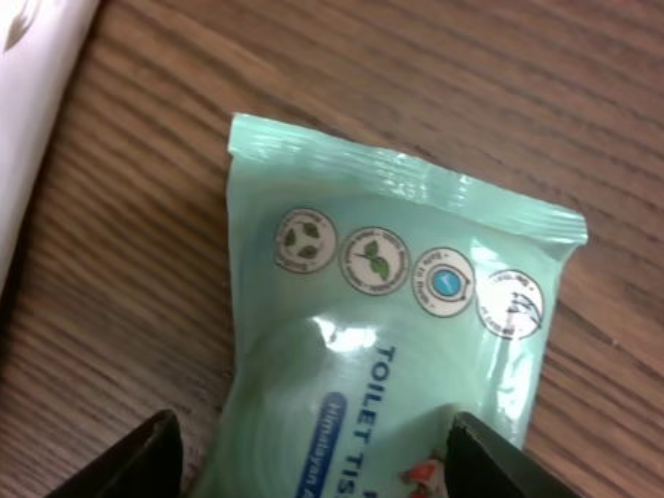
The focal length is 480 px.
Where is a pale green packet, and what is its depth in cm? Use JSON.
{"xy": [399, 258], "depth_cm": 9.6}
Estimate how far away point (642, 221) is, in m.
0.125
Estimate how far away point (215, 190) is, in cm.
12.5
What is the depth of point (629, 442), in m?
0.124
